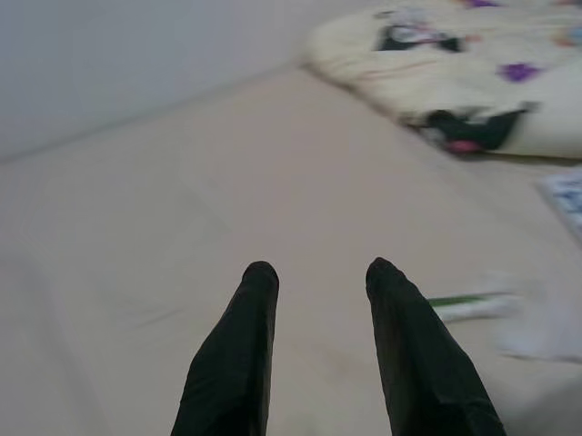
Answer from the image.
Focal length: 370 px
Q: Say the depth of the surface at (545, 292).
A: 41.3cm.
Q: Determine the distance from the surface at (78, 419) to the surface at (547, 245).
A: 58.4cm.
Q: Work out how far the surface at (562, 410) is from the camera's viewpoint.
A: 35.7cm.
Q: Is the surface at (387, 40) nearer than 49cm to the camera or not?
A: No.
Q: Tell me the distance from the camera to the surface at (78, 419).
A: 39.7cm.
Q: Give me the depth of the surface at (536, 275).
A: 42.8cm.
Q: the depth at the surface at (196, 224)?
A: 58.1cm.
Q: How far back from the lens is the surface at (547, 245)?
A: 45.2cm.
